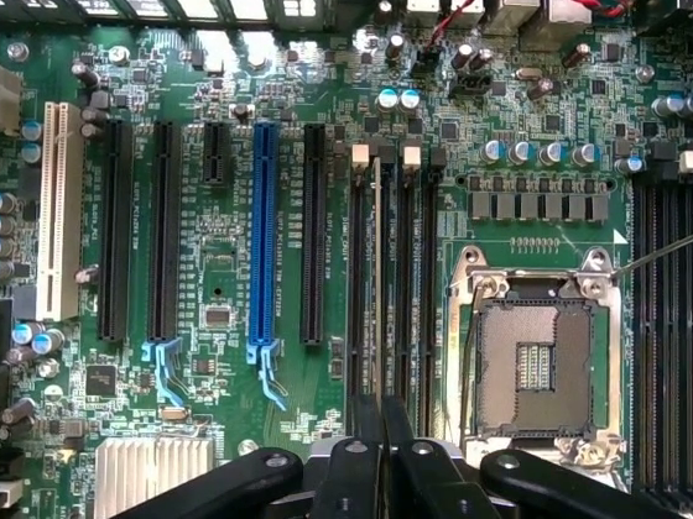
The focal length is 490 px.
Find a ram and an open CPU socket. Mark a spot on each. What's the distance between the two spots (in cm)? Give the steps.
Ram: pixel (378, 284), depth ≈ 20.3 cm
Open CPU socket: pixel (538, 358), depth ≈ 20.8 cm
Gap across the image ≈ 7.7 cm
Depth gap = 20.8 - 20.3 = 0.5 cm
Total distance = sqrt(gap across the image^2 + depth gap^2) = sqrt(7.7^2 + 0.5^2) = 7.7 cm
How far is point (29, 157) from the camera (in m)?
0.196
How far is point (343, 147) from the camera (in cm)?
20.9
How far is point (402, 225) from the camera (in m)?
0.207
